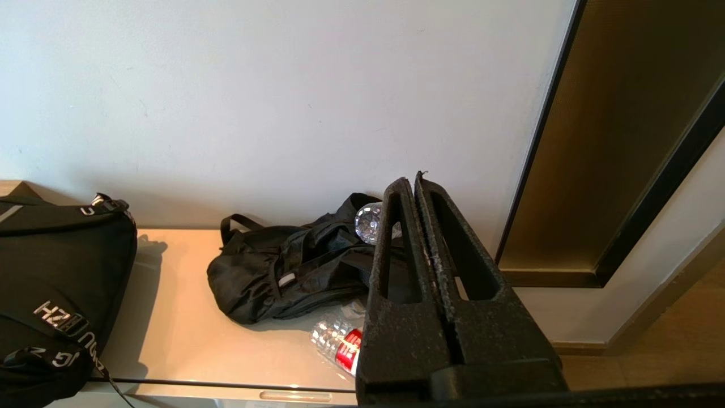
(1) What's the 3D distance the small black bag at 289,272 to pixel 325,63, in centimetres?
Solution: 36.0
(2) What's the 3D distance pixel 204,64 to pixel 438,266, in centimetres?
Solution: 59.9
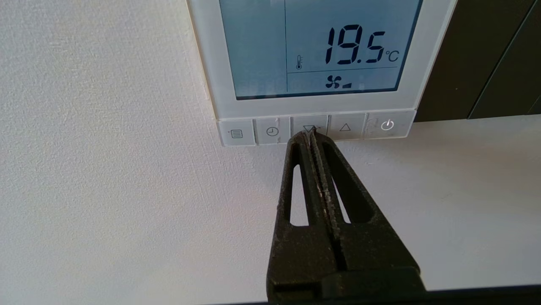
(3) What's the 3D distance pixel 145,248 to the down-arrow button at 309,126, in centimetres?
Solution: 16.3
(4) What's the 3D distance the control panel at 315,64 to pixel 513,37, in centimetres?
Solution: 7.8
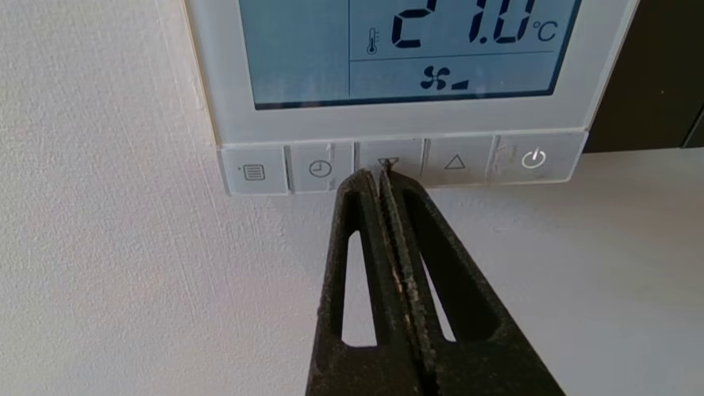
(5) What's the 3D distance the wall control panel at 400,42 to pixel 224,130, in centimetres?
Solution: 4.1
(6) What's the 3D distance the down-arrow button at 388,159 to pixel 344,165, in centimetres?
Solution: 1.0
